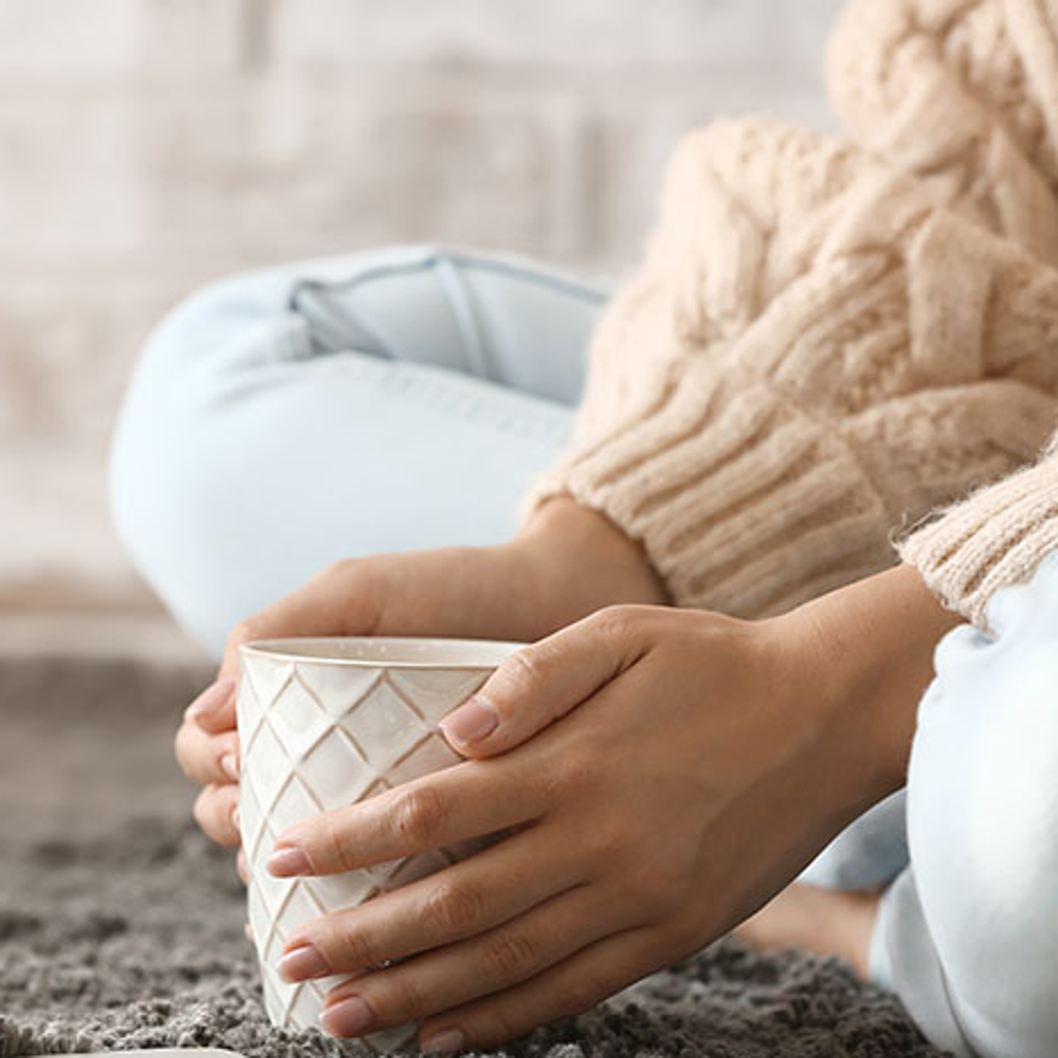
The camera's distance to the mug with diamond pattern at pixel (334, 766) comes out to 93.4 centimeters.
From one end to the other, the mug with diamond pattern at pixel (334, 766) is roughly 10.4 centimeters.
